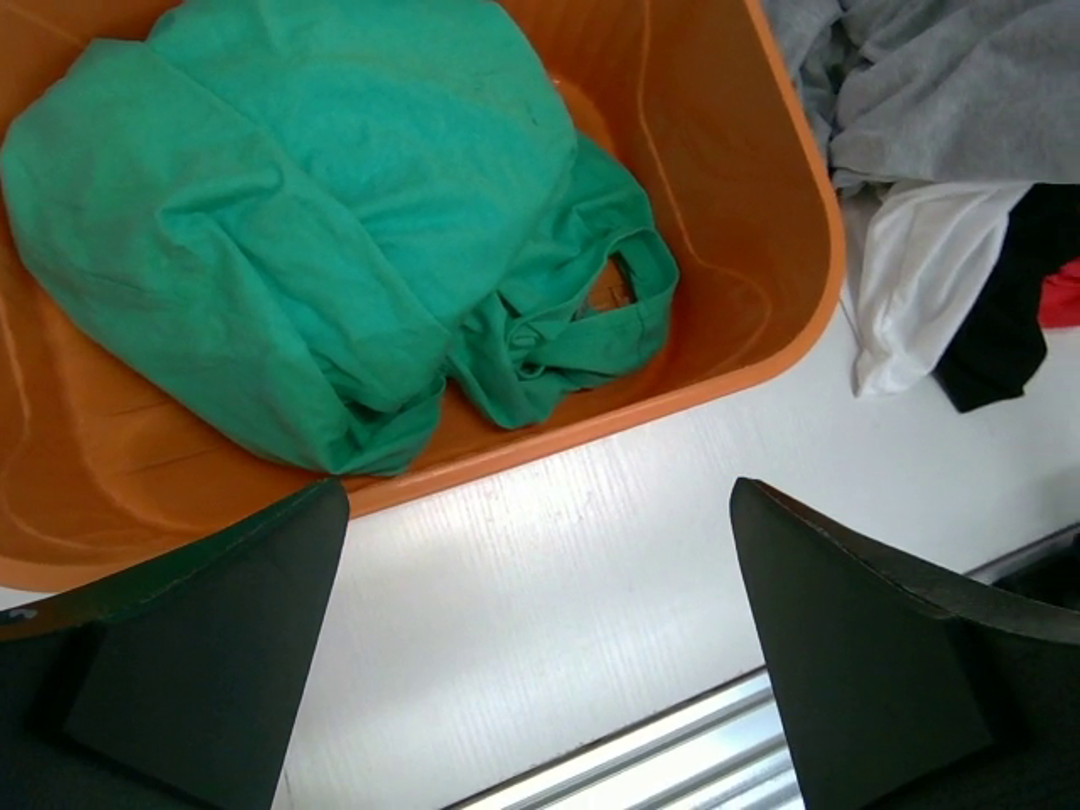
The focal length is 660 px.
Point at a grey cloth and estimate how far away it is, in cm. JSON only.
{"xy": [935, 91], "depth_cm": 46.6}
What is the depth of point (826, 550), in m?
0.100
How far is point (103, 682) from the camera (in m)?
0.069
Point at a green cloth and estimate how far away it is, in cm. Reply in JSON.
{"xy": [316, 211], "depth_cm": 30.7}
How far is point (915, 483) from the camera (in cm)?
49.2
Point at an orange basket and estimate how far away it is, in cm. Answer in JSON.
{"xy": [113, 476], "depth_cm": 33.8}
